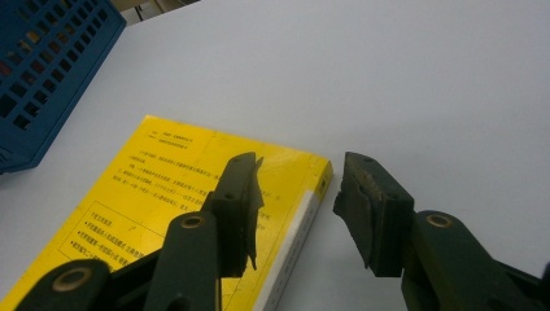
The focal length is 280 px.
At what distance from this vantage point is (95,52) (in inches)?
13.96

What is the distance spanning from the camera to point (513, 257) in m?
0.11

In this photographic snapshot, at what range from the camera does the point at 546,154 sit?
0.13 metres

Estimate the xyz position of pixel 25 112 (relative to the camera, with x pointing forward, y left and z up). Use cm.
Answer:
(26.8, 23.8, 4.2)

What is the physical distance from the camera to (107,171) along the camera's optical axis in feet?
0.63

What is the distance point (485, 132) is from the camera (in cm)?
14.2

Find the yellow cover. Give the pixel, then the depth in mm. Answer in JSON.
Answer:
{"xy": [161, 195], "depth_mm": 165}

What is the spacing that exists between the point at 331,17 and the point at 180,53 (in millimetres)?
160

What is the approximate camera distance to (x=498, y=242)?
0.11 meters

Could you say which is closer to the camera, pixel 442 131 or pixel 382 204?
pixel 382 204

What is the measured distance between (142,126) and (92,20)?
0.833ft

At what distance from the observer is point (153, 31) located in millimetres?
364

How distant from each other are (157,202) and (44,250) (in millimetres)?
79

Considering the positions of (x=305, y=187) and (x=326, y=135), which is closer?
(x=305, y=187)

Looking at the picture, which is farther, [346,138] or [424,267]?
[346,138]

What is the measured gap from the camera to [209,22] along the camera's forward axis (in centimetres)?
32.3

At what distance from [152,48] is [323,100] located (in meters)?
0.25

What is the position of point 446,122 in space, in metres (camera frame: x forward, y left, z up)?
(0.152, -0.094, 0.018)
